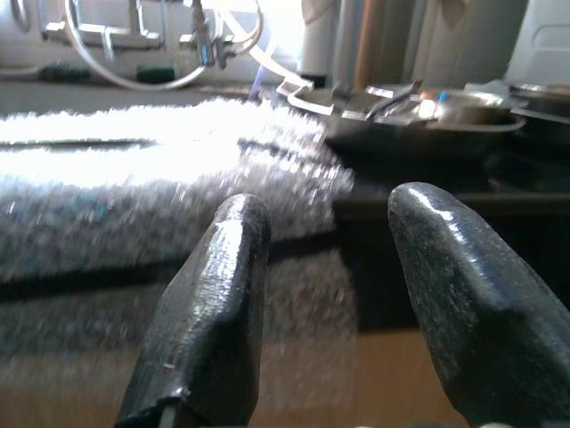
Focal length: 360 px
The point at (443, 269) appears at a camera distance of 0.07 m.
Looking through the camera, the point at (551, 71) is about 0.51 m away.
Looking through the camera, the point at (339, 257) is about 0.19 m away.
The point at (93, 115) is at a depth of 0.22 m.
